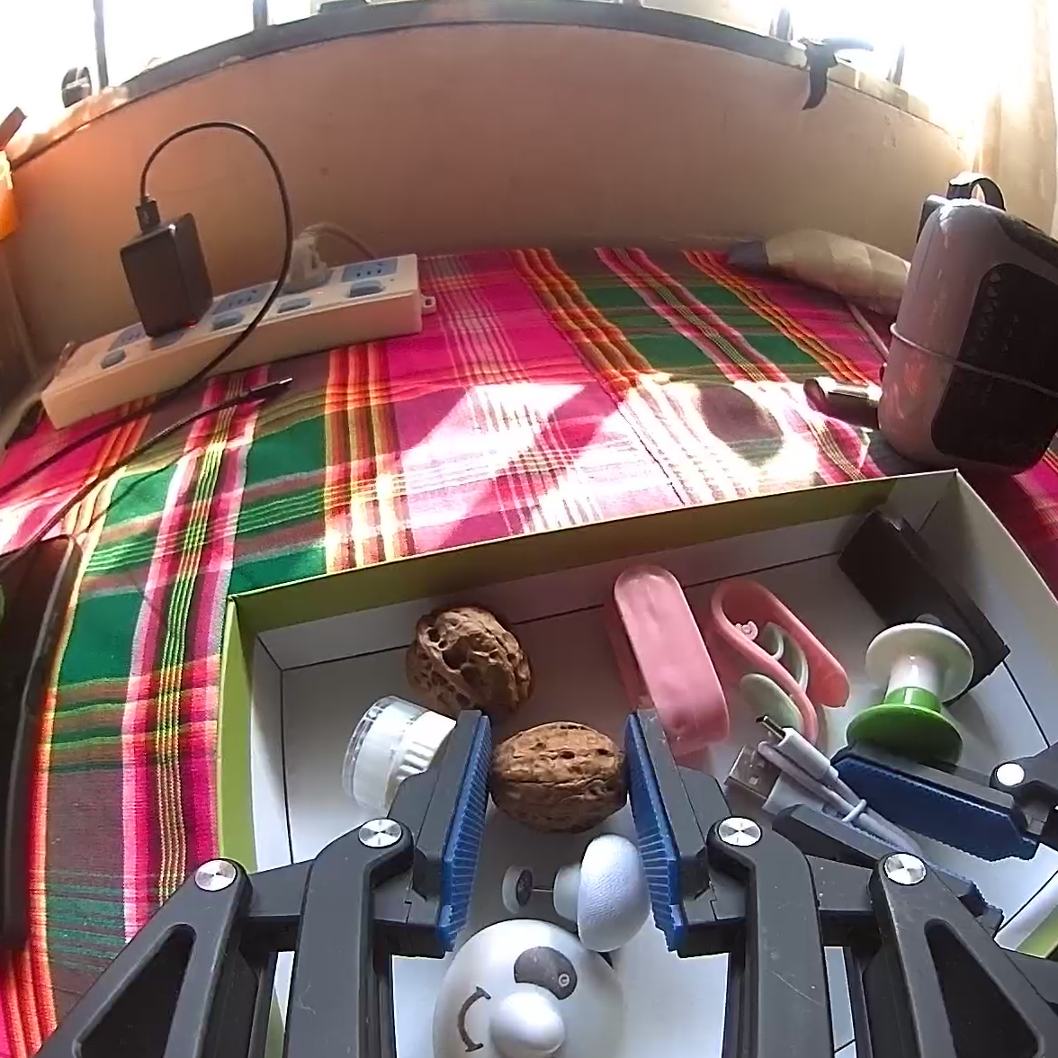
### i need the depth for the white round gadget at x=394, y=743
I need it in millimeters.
107 millimeters

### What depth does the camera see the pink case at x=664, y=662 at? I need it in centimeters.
12.6 centimeters

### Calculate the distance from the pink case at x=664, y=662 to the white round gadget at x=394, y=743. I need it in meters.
0.063 meters

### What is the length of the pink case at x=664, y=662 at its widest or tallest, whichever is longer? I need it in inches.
1.9 inches

